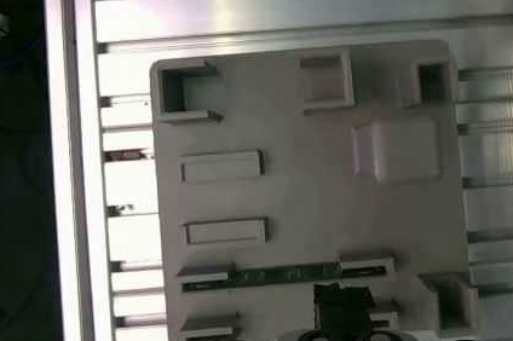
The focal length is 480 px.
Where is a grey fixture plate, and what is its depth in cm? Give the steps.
Position in the image: (313, 190)
Edges: (158, 206), (461, 185)
Size in pixels = √((461 - 158)² + (206 - 185)²) = 304 px
True size ≈ 21.7 cm
Distance from the camera = focal length · true size / size in pixels = 480 · 21.7 / 304 = 34.3 cm
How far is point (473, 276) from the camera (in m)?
0.350
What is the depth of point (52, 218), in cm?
115.7
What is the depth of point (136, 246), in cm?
34.6
